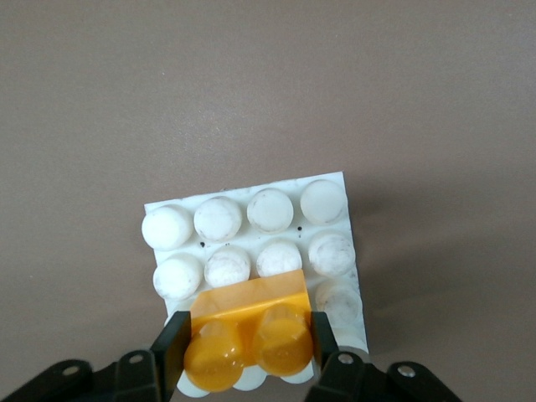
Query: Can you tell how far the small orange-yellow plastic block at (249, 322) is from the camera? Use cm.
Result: 14.8
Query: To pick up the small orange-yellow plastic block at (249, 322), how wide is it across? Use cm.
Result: 5.4
